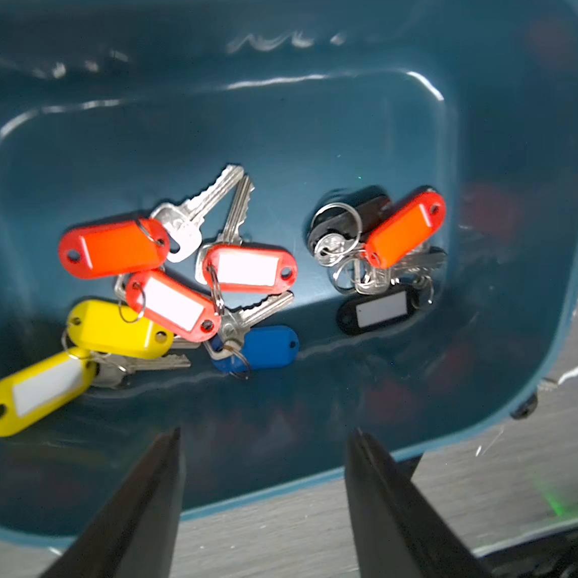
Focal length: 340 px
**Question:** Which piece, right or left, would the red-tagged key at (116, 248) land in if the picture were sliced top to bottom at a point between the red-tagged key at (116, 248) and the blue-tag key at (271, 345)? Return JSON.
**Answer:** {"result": "left"}

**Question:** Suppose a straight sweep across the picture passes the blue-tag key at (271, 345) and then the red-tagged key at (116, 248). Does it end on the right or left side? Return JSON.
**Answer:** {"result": "left"}

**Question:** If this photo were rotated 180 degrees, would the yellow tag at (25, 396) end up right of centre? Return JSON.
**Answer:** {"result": "yes"}

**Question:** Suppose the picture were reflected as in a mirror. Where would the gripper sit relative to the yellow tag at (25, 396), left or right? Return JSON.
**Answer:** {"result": "left"}

